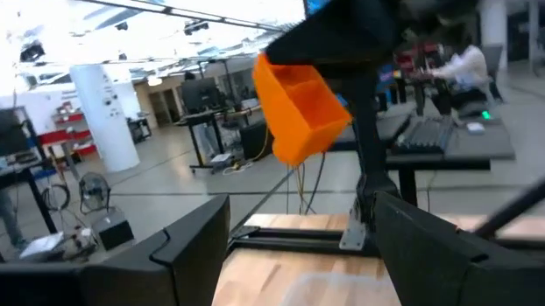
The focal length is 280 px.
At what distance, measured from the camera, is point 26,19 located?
359.8 cm

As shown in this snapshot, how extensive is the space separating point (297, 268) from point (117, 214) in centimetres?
317.8

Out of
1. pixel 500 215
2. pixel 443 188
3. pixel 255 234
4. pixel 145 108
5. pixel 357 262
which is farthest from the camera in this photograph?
pixel 145 108

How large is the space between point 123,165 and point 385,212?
18.622 feet

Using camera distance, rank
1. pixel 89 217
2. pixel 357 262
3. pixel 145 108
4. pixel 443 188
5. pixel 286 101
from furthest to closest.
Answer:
pixel 145 108
pixel 89 217
pixel 443 188
pixel 357 262
pixel 286 101

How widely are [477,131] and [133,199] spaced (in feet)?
13.62

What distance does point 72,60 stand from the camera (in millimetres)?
4526

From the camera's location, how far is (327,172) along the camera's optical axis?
137.78 inches

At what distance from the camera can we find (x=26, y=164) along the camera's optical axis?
2.60 m

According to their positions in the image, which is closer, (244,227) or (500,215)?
(500,215)

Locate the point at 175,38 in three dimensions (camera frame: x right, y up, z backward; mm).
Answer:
(-1756, 2089, -5139)

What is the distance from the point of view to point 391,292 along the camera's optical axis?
496 millimetres

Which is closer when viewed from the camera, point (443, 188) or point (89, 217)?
point (443, 188)

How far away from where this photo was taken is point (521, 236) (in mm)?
538

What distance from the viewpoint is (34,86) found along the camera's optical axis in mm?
4618

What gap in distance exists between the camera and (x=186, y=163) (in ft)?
17.34

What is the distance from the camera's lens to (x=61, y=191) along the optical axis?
3.14 metres

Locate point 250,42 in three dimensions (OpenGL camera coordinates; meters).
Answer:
(-0.424, 2.104, -5.391)

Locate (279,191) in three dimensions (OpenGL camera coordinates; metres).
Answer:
(0.077, -0.456, -3.323)

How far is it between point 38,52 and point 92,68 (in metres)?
0.71

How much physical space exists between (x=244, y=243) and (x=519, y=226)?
24.06 inches

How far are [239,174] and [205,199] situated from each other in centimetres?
83.0

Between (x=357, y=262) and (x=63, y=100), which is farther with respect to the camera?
(x=63, y=100)
